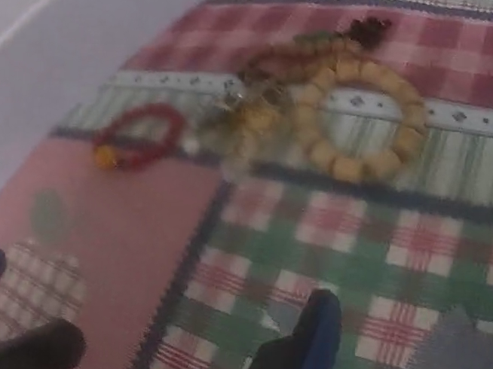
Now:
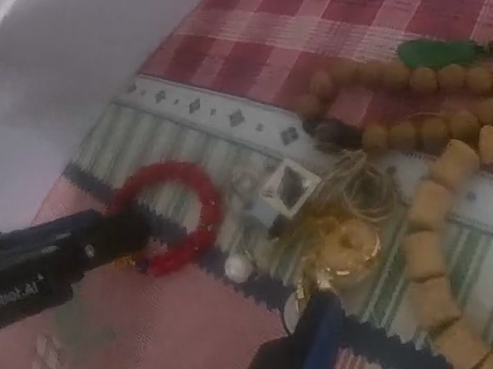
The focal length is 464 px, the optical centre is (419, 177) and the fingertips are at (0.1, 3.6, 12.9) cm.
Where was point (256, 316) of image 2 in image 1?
[202, 173]
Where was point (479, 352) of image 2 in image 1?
[335, 152]
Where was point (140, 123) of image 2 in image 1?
[121, 94]
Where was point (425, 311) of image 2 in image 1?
[305, 140]
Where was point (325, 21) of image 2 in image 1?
[252, 31]
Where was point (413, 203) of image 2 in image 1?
[299, 102]
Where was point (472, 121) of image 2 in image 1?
[333, 61]
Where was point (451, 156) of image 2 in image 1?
[320, 74]
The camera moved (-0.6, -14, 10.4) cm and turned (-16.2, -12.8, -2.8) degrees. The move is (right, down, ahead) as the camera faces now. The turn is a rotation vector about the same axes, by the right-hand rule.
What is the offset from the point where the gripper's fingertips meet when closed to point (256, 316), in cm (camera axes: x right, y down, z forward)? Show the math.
Match in image 1: (202, 173)
Lens distortion: significant, but it mostly cancels in the depth
Without the rotation = (202, 173) rotated by (16.2, 12.8, 2.8) degrees = (316, 35)
Shift in y = 35 - 316 = -281 px
Pixels from centre = 35 - 177 = -142 px
Depth = (focal length · move down - pixels from centre · move ahead) / shift = (464 · (-14) - (-142) · 10.4) / (-281) = (-6496 - (-1476.8)) / (-281) = -5019.2 / (-281) = 17.9 cm
Right of the camera ≈ -6.8 cm
Down from the camera ≈ 5.8 cm
Offset = (right, down, depth) - fingertips = (-6.8, 5.8, 17.9) - (0.1, 3.6, 12.9) = (-6.9, 2.2, 5.0) cm
Between the fingers? no
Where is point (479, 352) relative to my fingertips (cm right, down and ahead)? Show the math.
Match in image 1: (335, 152)
Lens distortion: significant, but it mostly cancels in the depth
Without the rotation = (335, 152) rotated by (16.2, 12.8, 2.8) degrees = (443, 14)
Shift in y = 14 - 352 = -338 px
Pixels from centre = 14 - 177 = -163 px
Depth = (focal length · move down - pixels from centre · move ahead) / shift = (464 · (-14) - (-163) · 10.4) / (-338) = (-6496 - (-1695.2)) / (-338) = -4800.8 / (-338) = 14.2 cm
Right of the camera ≈ 2.0 cm
Down from the camera ≈ 5.7 cm
Offset = (right, down, depth) - fingertips = (2.0, 5.7, 14.2) - (0.1, 3.6, 12.9) = (1.9, 2.1, 1.3) cm
Between the fingers? no
